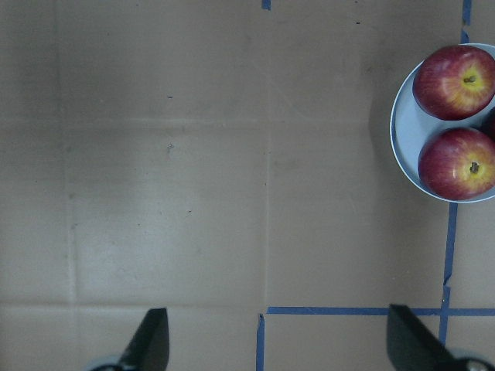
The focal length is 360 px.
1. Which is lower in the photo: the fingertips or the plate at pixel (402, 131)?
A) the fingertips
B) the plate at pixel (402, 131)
A)
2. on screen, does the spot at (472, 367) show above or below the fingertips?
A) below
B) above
A)
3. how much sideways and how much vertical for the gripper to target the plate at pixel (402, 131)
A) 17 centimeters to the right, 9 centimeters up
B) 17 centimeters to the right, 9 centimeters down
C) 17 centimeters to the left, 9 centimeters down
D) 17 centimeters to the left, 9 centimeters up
A)
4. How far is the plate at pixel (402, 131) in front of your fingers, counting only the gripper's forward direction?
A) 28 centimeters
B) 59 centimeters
A)
